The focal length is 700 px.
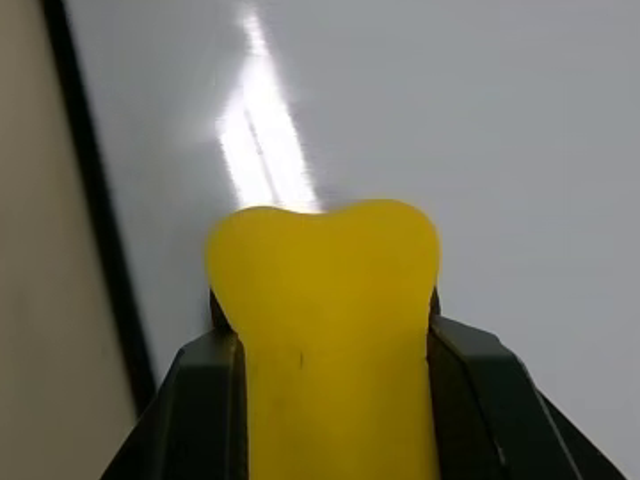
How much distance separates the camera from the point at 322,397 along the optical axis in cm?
8.8

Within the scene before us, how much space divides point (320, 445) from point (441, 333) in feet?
0.070

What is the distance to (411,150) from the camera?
134mm

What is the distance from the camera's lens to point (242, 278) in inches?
3.78

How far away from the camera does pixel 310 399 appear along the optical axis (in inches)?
3.46

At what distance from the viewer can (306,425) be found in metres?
0.086

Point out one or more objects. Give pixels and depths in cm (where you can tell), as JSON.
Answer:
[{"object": "eraser", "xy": [324, 372], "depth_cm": 9.0}, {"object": "whiteboard", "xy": [557, 72]}]

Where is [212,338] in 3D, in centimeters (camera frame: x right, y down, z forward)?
(-1.4, 1.3, 9.2)

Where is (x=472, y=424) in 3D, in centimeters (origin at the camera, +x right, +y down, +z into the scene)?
(1.6, 2.0, 7.5)

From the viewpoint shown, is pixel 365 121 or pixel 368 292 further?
pixel 365 121

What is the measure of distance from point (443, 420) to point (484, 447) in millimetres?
13

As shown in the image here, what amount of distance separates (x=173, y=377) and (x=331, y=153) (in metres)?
0.063

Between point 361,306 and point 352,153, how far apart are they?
0.043 meters

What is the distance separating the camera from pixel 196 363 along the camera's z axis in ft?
0.271

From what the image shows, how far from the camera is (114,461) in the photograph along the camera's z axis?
67 millimetres

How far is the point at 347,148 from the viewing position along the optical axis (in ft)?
0.432
